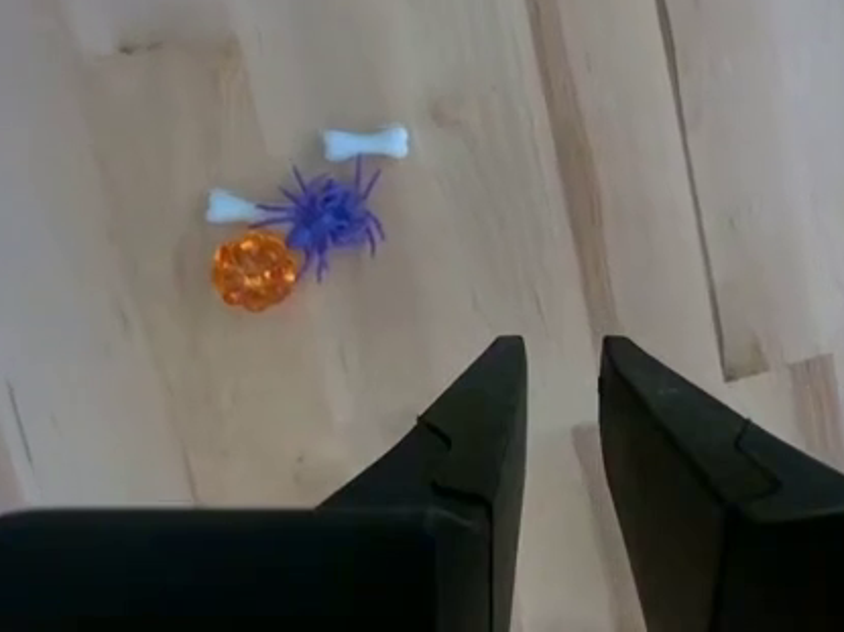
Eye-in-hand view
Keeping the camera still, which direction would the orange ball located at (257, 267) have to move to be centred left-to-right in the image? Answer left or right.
Right.

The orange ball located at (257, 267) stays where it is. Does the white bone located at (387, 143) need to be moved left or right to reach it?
Left.

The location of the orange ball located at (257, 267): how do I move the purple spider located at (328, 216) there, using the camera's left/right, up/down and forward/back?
Left: 0.8 inches, down: 0.6 inches, back: 0.2 inches.

